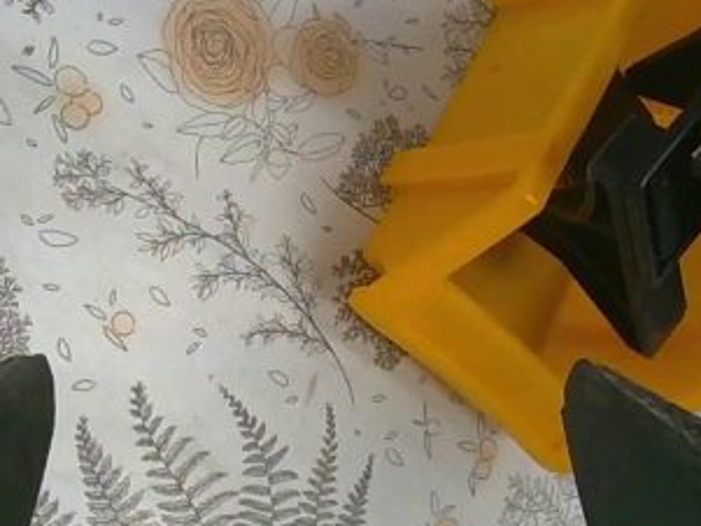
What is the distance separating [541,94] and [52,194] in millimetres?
152

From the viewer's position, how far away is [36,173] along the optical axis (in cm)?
25.4

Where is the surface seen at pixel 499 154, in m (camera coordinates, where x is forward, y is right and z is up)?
(0.276, 0.045, 0.032)

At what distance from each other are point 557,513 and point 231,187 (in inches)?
8.11

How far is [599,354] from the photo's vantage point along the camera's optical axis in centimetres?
35.3

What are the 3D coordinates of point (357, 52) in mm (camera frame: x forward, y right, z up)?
(322, 2, 74)

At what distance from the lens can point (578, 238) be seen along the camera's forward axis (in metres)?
0.321

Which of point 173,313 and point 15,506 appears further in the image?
point 173,313

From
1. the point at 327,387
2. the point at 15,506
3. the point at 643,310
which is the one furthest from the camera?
the point at 327,387

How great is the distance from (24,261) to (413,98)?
155 millimetres

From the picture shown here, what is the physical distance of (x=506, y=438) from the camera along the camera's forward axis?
0.370 meters

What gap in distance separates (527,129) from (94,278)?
0.453 feet

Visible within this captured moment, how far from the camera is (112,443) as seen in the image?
0.269 metres

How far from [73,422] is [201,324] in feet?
0.162

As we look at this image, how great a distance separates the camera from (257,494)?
0.299 meters

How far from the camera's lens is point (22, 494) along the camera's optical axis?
13.4cm

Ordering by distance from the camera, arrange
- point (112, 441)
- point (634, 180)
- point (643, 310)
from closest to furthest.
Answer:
point (634, 180), point (112, 441), point (643, 310)

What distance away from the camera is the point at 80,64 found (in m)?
0.262

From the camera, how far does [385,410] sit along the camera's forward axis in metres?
0.332

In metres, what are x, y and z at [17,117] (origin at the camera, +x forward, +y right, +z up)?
(0.251, -0.093, 0.041)

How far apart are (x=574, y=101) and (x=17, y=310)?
172mm

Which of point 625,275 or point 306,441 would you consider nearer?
point 625,275

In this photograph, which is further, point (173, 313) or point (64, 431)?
point (173, 313)
